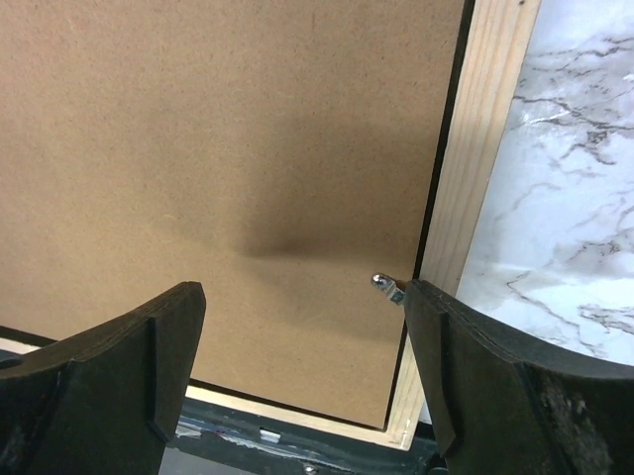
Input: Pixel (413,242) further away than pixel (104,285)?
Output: No.
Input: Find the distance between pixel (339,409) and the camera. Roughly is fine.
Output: It's about 9 in away.
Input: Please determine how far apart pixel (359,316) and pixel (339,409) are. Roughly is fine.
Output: It comes to 3 in.
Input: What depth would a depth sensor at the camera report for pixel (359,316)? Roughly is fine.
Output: The depth is 7 in.
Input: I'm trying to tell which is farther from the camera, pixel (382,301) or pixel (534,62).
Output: Farther: pixel (382,301)
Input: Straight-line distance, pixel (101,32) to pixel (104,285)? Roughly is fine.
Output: 5 in or so.
